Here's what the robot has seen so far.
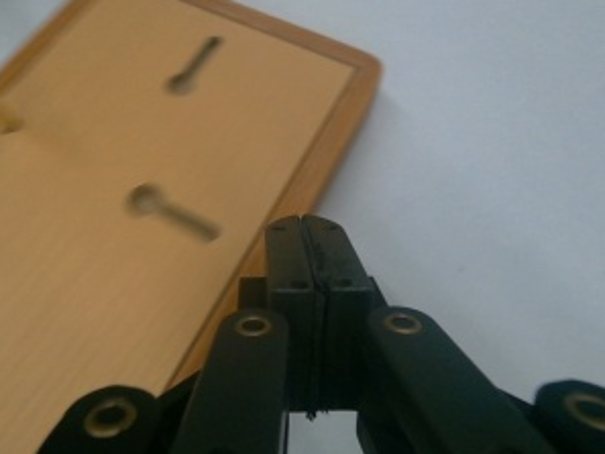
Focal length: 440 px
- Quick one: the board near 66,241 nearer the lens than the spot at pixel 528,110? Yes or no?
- yes
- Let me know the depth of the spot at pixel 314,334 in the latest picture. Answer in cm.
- 7.5 cm
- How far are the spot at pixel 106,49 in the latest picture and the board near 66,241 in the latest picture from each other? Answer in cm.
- 7.4 cm
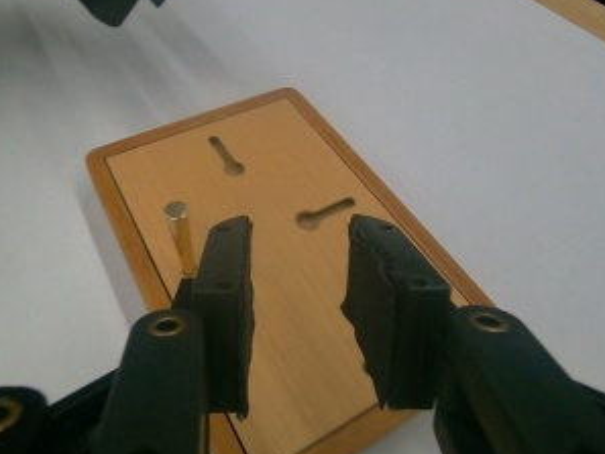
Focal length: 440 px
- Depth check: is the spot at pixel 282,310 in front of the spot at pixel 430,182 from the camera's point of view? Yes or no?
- yes
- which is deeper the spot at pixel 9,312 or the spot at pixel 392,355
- the spot at pixel 9,312
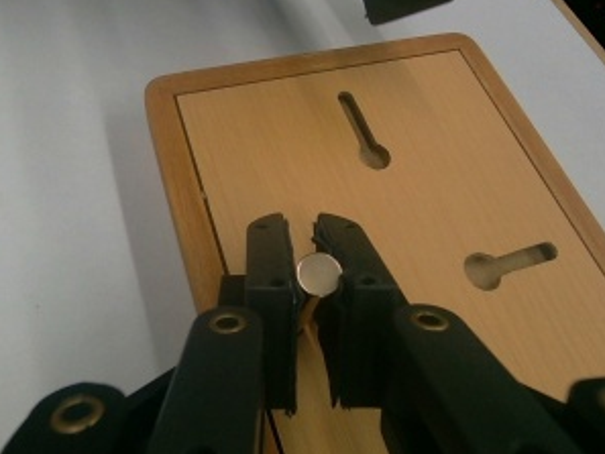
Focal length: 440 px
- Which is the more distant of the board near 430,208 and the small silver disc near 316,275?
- the board
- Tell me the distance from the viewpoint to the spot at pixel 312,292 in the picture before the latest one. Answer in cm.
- 19.6 cm
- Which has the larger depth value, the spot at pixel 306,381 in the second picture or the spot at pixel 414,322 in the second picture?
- the spot at pixel 306,381 in the second picture
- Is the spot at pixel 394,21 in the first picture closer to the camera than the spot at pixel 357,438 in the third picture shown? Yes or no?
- no
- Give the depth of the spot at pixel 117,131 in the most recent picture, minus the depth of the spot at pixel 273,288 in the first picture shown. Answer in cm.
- 6.6 cm
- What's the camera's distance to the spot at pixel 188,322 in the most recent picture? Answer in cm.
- 12.2 cm
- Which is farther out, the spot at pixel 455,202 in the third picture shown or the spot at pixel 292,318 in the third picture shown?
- the spot at pixel 455,202 in the third picture shown
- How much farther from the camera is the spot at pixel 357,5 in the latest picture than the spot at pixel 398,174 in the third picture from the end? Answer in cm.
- 8.2 cm
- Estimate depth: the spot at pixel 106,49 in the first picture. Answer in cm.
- 15.5 cm
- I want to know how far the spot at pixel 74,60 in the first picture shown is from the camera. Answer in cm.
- 15.3 cm
